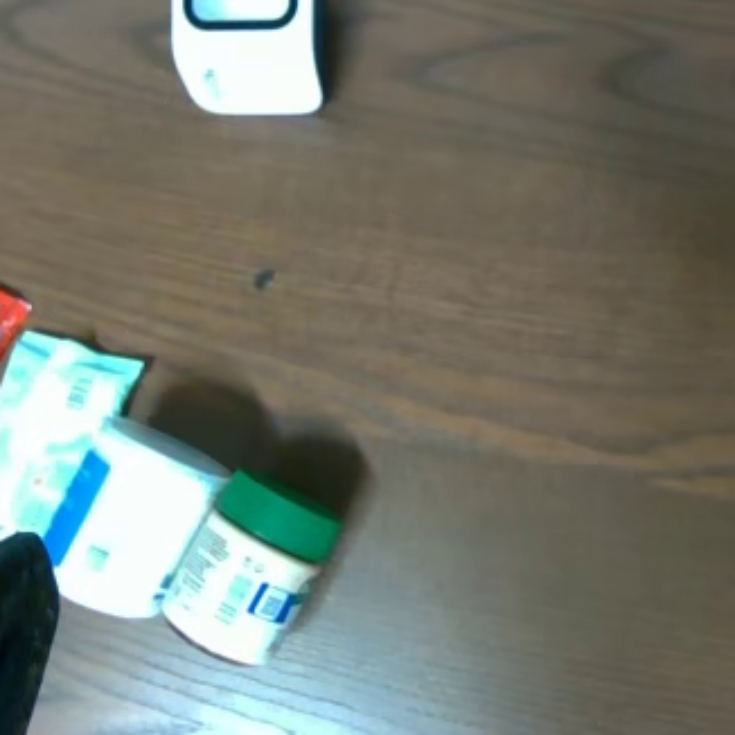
(1) Would sliding the green lid a little rightward in the image bring it nearer to the packet @ x=68, y=382?
Solution: no
(2) A point further along the ray from the packet @ x=68, y=382 past the green lid lies on which side of the green lid, right or left?
Solution: right
(3) If paint floods the photo upward from the bottom, does the packet @ x=68, y=382 stay clear of it longer than the green lid?
Solution: yes
(4) If the photo were rotated 90 degrees clockwise, which would be further left: the packet @ x=68, y=382 or the green lid?
Solution: the green lid
